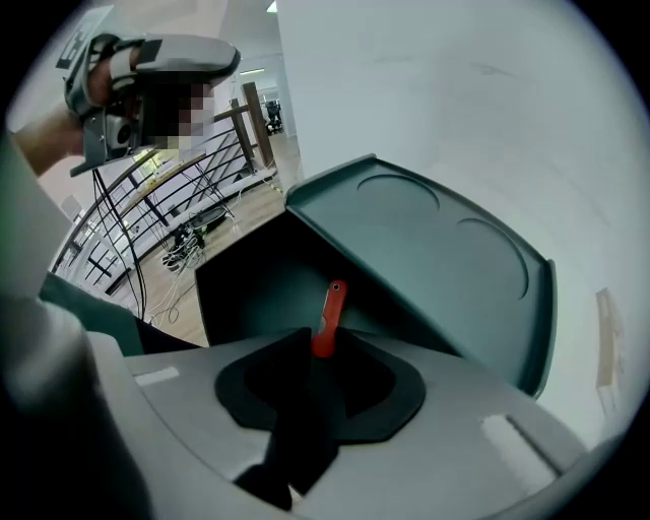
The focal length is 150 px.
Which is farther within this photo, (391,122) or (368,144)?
(368,144)

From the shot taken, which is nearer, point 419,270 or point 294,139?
point 419,270

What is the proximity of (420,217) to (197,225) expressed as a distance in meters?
1.583

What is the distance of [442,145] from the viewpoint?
31.7 cm

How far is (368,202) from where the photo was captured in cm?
13.0

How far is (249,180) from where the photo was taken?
5.661 ft

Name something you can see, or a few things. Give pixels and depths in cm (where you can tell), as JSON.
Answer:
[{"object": "slim red utility knife", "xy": [330, 306]}, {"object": "open dark green plastic box", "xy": [447, 265], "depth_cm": 8.7}]

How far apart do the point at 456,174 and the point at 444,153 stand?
101mm

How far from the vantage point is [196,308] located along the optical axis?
33.81 inches

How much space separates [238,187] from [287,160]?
107.9 cm

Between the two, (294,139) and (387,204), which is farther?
(294,139)

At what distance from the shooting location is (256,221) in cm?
132.3

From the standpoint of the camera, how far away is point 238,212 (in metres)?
1.392

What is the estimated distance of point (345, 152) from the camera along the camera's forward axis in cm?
64.6

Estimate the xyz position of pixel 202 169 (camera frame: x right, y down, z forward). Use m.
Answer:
(-1.535, -1.079, 1.437)

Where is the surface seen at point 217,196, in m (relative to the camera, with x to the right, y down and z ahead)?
(-1.256, -0.690, 1.490)

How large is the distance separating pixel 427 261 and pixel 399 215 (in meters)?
0.045

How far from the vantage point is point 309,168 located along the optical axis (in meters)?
0.979
